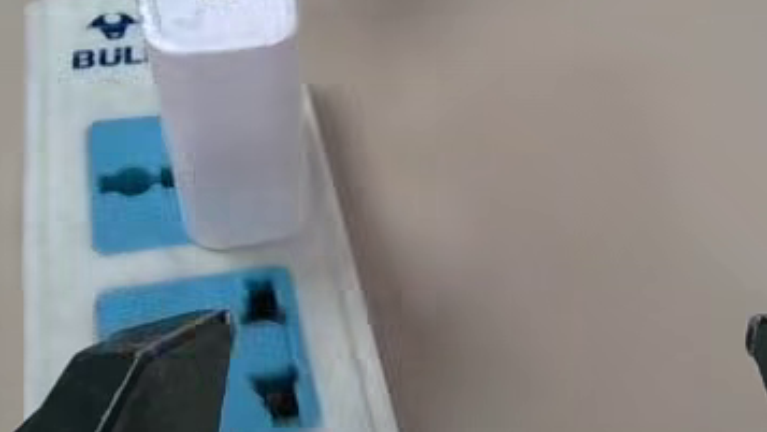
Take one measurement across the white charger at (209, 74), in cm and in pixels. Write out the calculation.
True size ≈ 2.4 cm
Opposite edges: (156, 82), (296, 61)
Size in pixels = √((296 − 156)² + (82 − 61)²) = 142 px
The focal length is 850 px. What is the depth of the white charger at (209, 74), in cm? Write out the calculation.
Depth = focal length × true size ÷ size in pixels = 850 × 2.4 ÷ 142 = 14.4 cm
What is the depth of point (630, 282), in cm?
21.4
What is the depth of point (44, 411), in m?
0.07
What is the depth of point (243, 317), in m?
0.17
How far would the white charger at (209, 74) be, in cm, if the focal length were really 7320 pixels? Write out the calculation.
Depth = focal length × true size ÷ size in pixels = 7320 × 2.4 ÷ 142 = 123.7 cm
